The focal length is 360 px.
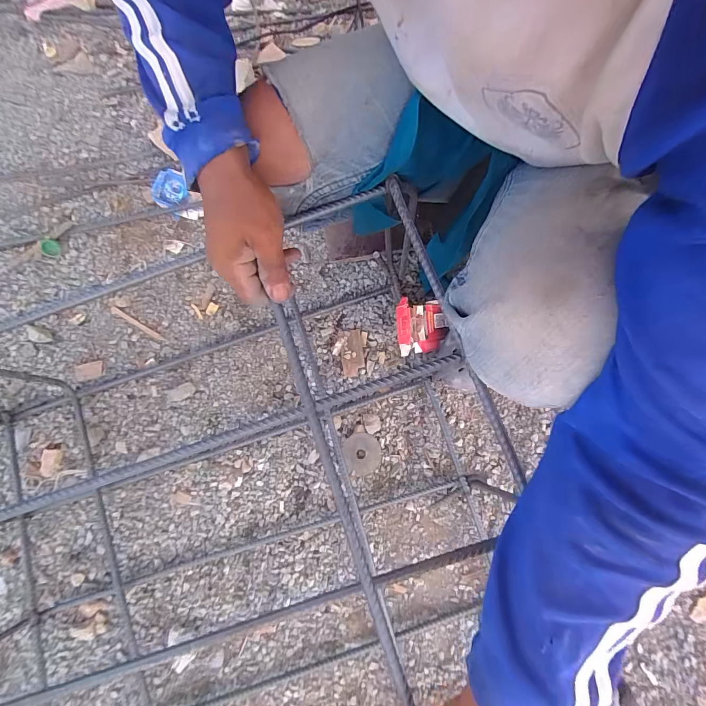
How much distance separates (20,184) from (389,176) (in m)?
0.78

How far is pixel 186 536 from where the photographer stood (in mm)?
567

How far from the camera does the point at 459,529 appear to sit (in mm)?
568

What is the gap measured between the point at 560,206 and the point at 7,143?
1016 mm

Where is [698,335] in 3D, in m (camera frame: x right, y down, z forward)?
(0.146, -0.007, 0.154)

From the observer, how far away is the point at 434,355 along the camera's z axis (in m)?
0.61

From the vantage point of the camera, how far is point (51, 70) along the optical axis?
0.75 metres

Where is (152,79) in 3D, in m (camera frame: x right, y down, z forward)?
(-0.164, -0.224, 0.298)

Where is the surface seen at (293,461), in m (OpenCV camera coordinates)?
(-0.097, 0.178, 0.593)

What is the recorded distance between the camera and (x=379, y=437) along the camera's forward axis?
59.5 centimetres

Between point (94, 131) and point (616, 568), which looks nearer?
point (616, 568)

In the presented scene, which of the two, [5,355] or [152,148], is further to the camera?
[152,148]

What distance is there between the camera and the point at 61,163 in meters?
0.71

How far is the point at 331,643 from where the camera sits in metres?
0.54

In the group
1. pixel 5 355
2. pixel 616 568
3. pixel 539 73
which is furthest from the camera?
pixel 5 355

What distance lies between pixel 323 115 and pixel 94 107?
27.02 inches

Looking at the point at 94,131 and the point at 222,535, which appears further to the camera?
the point at 94,131

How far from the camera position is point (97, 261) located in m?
0.67

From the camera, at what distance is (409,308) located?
575 millimetres

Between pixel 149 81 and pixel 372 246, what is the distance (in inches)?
15.33

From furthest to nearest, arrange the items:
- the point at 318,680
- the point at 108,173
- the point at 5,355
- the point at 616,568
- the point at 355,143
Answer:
the point at 108,173, the point at 5,355, the point at 318,680, the point at 355,143, the point at 616,568

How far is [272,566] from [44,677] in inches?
13.64

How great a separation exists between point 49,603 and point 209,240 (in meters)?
0.63
